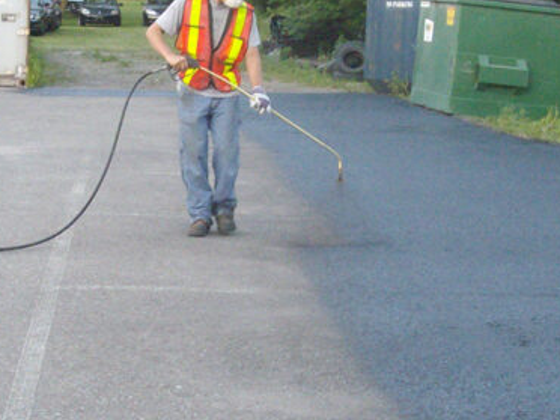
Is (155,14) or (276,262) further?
(155,14)

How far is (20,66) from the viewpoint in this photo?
70.2 feet

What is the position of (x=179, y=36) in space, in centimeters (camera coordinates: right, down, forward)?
(-59, -103, 922)

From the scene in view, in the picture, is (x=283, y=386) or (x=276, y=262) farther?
(x=276, y=262)

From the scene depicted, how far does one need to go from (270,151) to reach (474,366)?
7.84m

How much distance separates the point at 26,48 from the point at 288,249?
42.7 ft

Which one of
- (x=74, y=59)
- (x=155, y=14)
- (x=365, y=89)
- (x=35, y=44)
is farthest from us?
(x=155, y=14)

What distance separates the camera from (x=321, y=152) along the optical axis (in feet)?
45.7

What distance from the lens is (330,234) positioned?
9.50 meters

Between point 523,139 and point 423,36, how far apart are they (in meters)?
3.72

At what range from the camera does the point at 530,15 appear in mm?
17376

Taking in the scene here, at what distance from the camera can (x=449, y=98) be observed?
17631 mm

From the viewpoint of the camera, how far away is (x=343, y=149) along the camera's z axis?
560 inches

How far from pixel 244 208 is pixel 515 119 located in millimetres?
7016

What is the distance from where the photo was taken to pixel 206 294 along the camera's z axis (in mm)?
7625

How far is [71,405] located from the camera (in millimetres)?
5620

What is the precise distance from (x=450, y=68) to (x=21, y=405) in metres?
12.5

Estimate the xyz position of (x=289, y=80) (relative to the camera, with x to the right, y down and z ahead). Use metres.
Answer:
(0.16, -2.08, 25.03)

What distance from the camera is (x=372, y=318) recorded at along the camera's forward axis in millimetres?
7178

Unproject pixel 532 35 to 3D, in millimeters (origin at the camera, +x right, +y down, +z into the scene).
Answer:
(2814, -1949, 17391)

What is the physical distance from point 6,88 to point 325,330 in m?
15.0

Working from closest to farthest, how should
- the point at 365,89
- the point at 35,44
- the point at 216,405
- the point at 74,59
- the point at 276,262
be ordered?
the point at 216,405, the point at 276,262, the point at 365,89, the point at 74,59, the point at 35,44

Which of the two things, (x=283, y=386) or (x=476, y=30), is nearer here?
(x=283, y=386)
